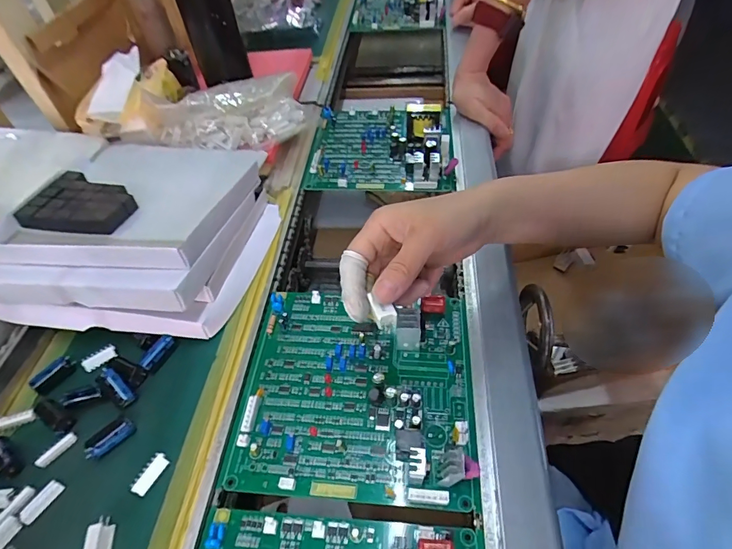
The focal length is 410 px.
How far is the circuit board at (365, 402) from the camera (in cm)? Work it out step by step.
Edge pixels: (221, 470), (478, 468)
Actual size ≈ 20.8 cm
Size in pixels = √((478 − 221)² + (470 − 468)²) = 257 px
Depth = focal length × actual size / size in pixels = 410 × 20.8 / 257 = 33.2 cm
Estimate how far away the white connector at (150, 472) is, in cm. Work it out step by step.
Edge pixels: (165, 454), (134, 494)
Actual size ≈ 3.6 cm
Size in pixels = √((165 − 134)² + (494 − 454)²) = 51 px
Depth = focal length × actual size / size in pixels = 410 × 3.6 / 51 = 28.9 cm
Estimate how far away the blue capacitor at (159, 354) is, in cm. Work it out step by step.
Edge pixels: (172, 337), (144, 370)
Actual size ≈ 3.8 cm
Size in pixels = √((172 − 144)² + (370 − 337)²) = 43 px
Depth = focal length × actual size / size in pixels = 410 × 3.8 / 43 = 36.2 cm
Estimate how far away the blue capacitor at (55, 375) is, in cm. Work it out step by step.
Edge pixels: (33, 390), (72, 359)
Actual size ≈ 4.2 cm
Size in pixels = √((72 − 33)² + (390 − 359)²) = 50 px
Depth = focal length × actual size / size in pixels = 410 × 4.2 / 50 = 34.4 cm
